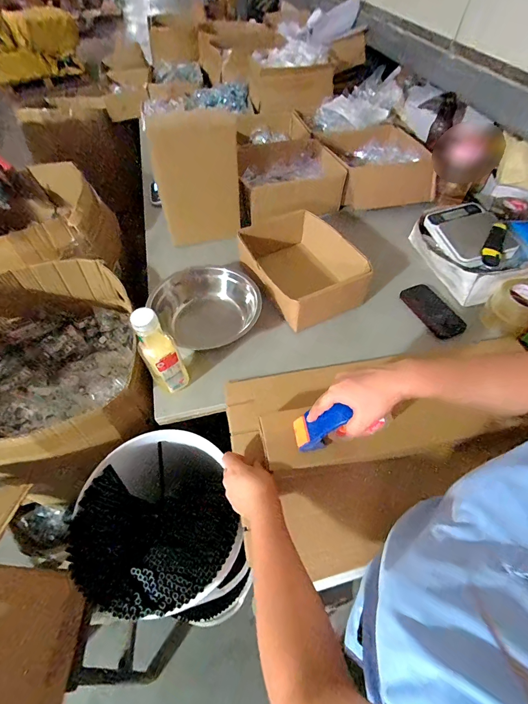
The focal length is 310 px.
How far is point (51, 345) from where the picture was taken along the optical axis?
2.839 ft

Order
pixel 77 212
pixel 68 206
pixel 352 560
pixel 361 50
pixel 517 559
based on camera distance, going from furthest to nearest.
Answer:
pixel 361 50 > pixel 68 206 > pixel 77 212 > pixel 352 560 > pixel 517 559

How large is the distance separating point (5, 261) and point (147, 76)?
153.1cm

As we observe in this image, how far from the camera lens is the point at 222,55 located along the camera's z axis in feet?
4.735

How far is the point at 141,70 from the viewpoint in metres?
1.722

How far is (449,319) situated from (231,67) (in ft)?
5.033

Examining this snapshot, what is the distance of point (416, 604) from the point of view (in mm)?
226

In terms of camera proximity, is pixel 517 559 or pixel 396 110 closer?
pixel 517 559

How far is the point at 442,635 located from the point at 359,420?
0.778 feet

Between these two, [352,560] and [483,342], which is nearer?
[352,560]

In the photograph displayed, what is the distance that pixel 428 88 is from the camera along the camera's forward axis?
1.160 meters

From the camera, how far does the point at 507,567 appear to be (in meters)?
0.213

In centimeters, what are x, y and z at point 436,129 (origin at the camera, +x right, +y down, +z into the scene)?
(61.2, -78.7, 111.6)

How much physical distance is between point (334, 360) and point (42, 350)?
2.531ft

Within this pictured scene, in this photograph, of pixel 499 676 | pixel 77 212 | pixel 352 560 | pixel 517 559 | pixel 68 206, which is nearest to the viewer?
pixel 499 676

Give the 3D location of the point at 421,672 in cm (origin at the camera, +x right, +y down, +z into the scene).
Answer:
(9.6, 19.6, 19.3)

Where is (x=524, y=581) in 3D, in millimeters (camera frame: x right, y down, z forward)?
(164, 145, 199)

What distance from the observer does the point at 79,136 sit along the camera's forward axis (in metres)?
1.658

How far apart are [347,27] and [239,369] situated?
72.94 inches

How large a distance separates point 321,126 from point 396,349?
1062mm

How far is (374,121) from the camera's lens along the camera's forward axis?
1.210m

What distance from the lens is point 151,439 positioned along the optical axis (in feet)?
2.194
